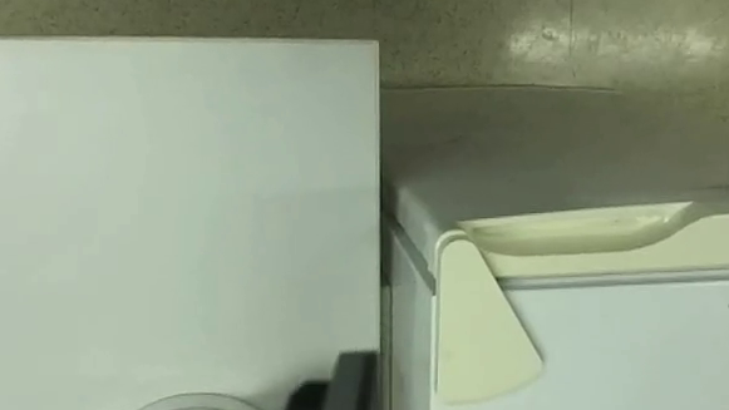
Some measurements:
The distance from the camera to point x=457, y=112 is 1.227 m.
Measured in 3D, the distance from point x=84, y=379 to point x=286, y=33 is 0.825 m.
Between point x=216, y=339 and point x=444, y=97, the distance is 0.776 m.
